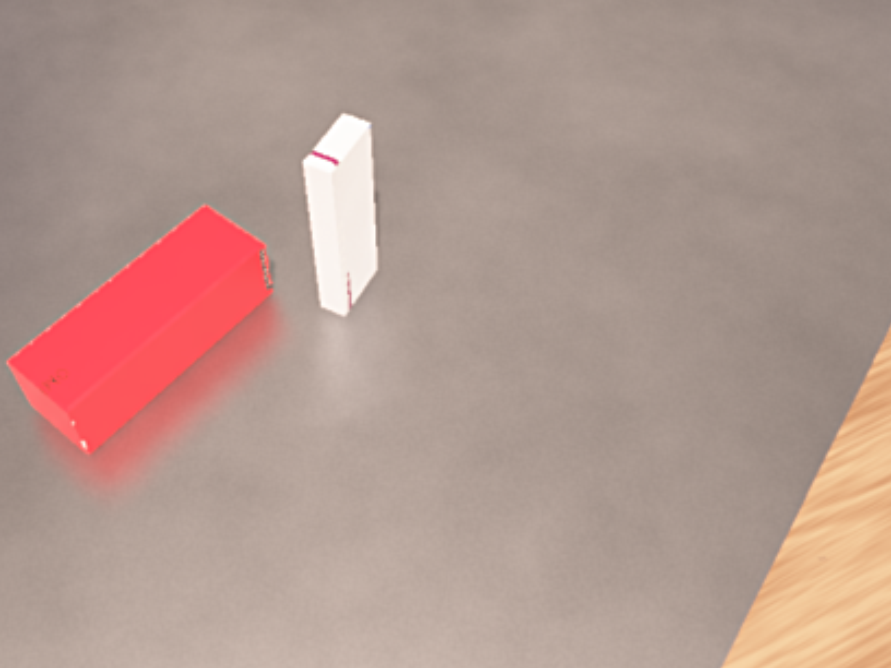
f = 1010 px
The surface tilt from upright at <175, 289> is 90°.
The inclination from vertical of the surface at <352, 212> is 0°.
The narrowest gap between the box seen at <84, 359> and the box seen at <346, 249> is 1.4 cm.
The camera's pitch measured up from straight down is 35°.
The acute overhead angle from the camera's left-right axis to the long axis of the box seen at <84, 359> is 52°.
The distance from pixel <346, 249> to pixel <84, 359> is 6.8 cm.
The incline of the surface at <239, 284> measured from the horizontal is 89°.
